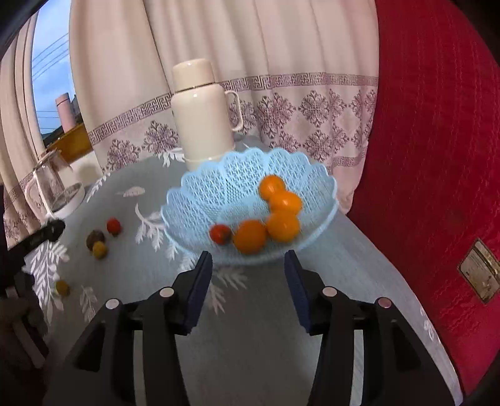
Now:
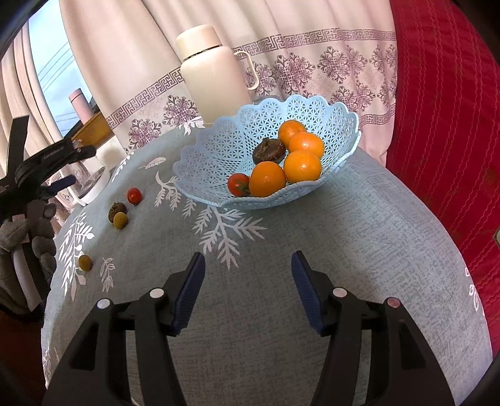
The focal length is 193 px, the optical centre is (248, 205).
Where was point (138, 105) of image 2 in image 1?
[121, 124]
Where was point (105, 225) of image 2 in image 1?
[82, 251]
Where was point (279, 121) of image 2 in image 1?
[260, 172]
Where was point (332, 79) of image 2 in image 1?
[310, 122]
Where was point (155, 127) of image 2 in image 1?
[134, 150]
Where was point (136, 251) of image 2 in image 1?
[119, 286]
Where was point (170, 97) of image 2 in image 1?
[153, 123]
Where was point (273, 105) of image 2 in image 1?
[257, 155]
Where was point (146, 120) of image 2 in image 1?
[126, 142]
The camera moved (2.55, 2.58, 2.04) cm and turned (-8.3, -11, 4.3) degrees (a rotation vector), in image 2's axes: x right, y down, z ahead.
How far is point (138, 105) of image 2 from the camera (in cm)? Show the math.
Match in image 1: (121, 124)
Lens distortion: too large to triangulate
Depth by eye ≈ 51.2 cm
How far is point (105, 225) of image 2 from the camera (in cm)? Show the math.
Match in image 1: (82, 251)
Lens distortion: too large to triangulate
Depth by eye ≈ 30.0 cm
